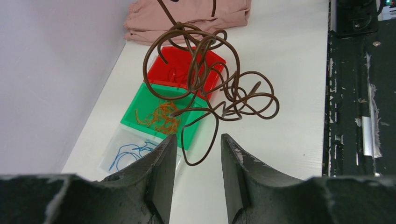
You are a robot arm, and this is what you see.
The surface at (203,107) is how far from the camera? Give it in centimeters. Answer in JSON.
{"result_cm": 46.6}
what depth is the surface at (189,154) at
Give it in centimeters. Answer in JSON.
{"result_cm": 46.1}
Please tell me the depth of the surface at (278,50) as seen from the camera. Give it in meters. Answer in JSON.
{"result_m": 0.485}
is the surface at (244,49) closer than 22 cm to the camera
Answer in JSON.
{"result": false}
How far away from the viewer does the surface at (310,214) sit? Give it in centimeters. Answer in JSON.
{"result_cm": 3.4}
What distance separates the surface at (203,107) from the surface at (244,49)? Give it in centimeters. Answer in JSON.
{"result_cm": 20.2}
